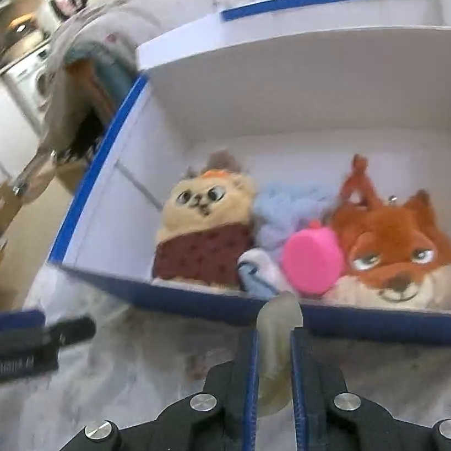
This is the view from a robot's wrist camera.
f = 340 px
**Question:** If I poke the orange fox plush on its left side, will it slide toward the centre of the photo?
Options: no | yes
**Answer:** no

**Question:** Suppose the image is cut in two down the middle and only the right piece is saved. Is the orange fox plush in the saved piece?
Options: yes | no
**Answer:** yes

